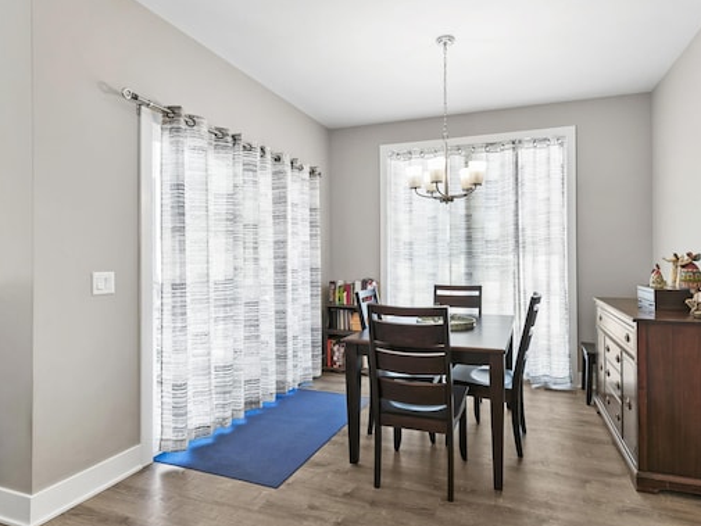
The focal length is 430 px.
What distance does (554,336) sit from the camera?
157 inches

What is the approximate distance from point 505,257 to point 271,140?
253 centimetres

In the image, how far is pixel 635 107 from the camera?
12.6 ft

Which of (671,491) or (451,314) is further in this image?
(451,314)

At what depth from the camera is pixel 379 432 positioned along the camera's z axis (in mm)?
2206

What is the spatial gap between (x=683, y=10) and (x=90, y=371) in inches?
160

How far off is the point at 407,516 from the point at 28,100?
2.67 meters

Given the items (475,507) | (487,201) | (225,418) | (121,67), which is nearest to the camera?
(475,507)

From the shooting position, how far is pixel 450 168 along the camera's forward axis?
4.49 meters

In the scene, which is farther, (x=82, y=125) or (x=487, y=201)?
(x=487, y=201)

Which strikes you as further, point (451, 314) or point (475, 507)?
point (451, 314)

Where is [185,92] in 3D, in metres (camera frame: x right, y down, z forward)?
(-1.11, -1.16, 2.96)

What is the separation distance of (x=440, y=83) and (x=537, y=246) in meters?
1.79

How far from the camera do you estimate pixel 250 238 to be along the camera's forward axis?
347 centimetres

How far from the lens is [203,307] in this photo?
294cm

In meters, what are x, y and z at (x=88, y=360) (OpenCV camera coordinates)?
(-1.39, 0.52, 2.34)

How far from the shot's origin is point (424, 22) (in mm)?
2751

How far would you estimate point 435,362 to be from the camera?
7.04ft

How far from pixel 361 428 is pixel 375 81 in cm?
284

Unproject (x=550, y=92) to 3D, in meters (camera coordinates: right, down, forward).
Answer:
(1.84, -1.56, 3.83)

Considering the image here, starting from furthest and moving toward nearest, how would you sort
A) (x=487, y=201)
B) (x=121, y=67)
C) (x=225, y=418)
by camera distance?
(x=487, y=201)
(x=225, y=418)
(x=121, y=67)

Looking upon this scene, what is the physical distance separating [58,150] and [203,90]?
3.98 ft

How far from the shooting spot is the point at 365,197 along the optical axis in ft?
16.0
